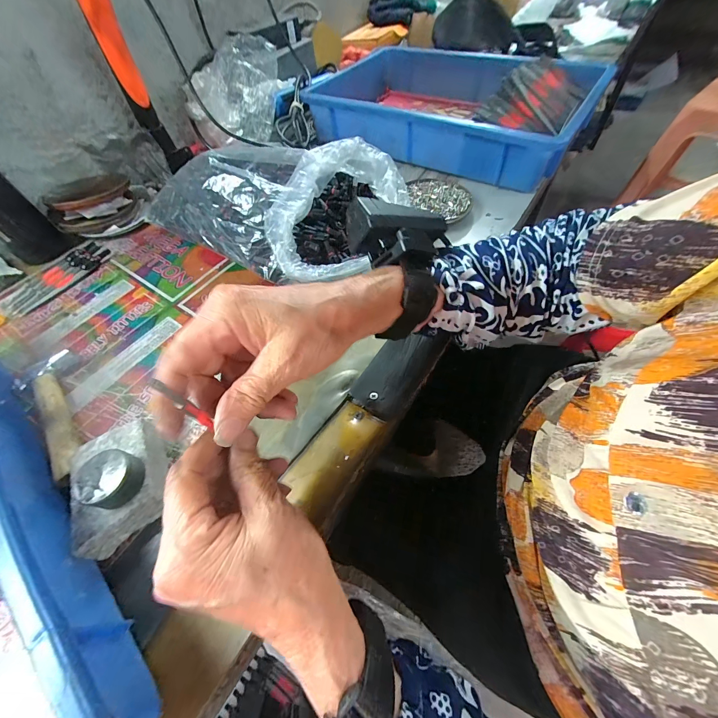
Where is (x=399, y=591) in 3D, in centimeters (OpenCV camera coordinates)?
(4.8, 27.6, 37.2)

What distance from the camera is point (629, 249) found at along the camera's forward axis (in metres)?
0.210

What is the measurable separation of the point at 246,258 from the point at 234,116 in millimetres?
328

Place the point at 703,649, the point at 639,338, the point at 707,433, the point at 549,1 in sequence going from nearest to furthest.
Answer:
1. the point at 703,649
2. the point at 707,433
3. the point at 639,338
4. the point at 549,1

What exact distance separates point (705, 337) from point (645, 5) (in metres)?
1.515

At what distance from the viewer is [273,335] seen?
0.165 m

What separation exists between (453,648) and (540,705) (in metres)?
0.082

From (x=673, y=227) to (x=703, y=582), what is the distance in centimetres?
19.3

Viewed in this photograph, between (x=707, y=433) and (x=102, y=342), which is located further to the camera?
(x=102, y=342)

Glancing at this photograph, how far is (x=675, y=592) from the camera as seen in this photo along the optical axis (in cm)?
15.5

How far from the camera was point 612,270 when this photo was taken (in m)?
0.218

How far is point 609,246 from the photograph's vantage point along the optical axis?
0.222 metres

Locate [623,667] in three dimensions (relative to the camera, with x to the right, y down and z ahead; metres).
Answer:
(0.141, 0.164, 0.167)

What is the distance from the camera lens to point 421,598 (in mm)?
367

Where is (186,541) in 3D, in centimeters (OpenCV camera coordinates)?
(-7.7, 8.2, 14.1)

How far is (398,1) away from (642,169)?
94.6 cm

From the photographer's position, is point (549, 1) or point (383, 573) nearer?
point (383, 573)

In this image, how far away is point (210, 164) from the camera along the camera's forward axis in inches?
15.12

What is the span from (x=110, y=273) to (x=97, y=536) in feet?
1.174

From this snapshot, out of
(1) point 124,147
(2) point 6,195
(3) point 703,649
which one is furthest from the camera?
(1) point 124,147

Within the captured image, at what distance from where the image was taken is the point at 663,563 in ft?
0.546

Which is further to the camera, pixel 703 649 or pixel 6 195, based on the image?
pixel 6 195

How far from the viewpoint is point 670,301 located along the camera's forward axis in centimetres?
19.0
